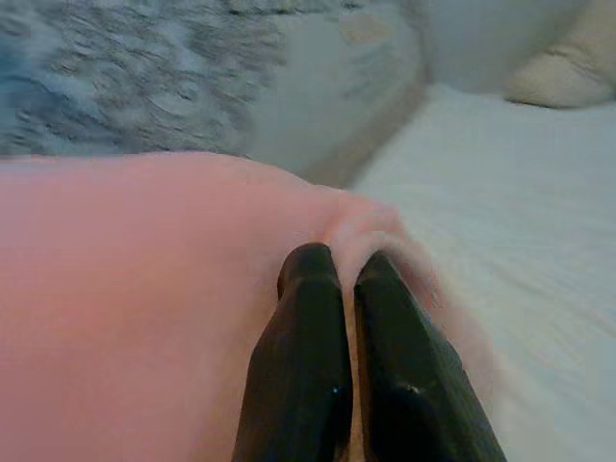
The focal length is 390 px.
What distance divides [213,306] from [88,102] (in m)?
0.293

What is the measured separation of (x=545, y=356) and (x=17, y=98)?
454 mm

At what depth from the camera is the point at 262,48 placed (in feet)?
1.596

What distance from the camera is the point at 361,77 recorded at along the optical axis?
728mm

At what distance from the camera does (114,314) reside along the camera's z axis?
0.298ft

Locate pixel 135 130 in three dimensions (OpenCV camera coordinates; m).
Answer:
(-0.150, -0.087, 0.347)

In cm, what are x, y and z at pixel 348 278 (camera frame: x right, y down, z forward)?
(0.9, 1.0, 8.0)

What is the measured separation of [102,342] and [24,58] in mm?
289

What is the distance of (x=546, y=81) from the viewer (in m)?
0.953

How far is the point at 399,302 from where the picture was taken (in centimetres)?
7.0

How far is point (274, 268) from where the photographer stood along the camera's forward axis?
10.3 centimetres

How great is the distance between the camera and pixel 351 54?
2.292 ft

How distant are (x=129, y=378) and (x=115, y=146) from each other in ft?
0.975

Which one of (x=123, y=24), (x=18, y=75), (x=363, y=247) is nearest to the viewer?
(x=363, y=247)

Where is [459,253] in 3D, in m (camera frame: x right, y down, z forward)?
(0.185, 0.030, 0.475)

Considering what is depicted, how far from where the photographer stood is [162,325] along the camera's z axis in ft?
0.297

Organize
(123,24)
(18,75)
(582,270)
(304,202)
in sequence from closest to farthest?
(304,202), (18,75), (123,24), (582,270)

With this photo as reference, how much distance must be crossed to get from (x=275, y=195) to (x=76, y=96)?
0.900 feet

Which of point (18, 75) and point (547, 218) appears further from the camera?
point (547, 218)

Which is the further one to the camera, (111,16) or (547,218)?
(547,218)

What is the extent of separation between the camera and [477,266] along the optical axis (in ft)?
1.477

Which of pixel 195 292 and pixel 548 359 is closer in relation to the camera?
pixel 195 292

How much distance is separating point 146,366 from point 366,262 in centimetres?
5.2
